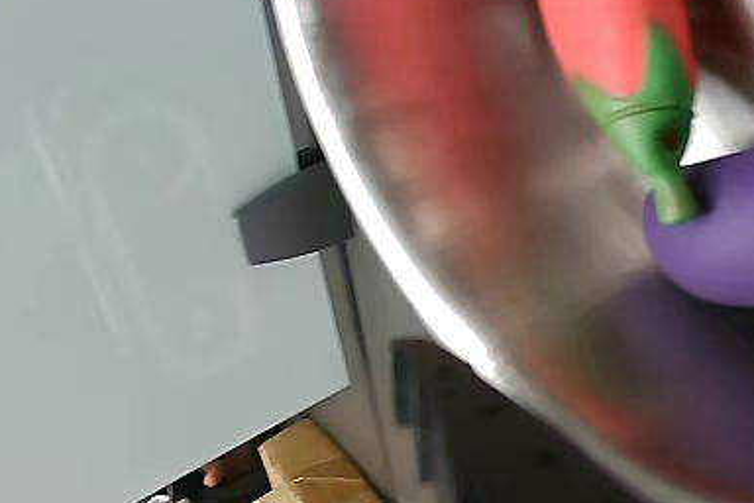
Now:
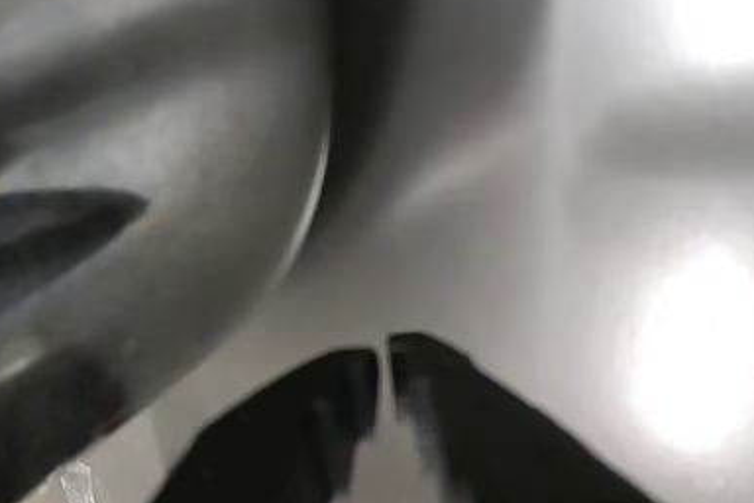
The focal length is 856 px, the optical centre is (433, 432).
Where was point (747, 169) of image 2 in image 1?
out of view
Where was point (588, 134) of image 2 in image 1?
out of view
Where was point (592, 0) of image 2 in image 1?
out of view
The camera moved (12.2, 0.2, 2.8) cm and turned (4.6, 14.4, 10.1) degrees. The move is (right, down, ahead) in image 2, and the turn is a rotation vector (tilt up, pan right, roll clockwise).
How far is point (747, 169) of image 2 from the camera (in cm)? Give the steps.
In image 1: out of view, so can't triangulate
Depth by eye ≈ 12.1 cm
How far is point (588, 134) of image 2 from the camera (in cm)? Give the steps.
In image 1: out of view, so can't triangulate
Depth by eye ≈ 13.4 cm
